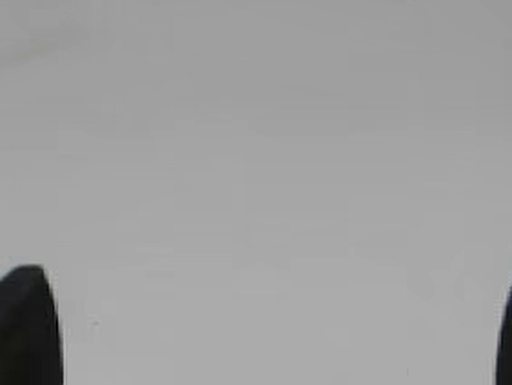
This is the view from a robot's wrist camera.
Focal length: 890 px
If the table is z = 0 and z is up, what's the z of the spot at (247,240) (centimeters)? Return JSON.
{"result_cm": 0.0}
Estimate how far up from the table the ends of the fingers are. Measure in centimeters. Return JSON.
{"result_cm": 22.0}
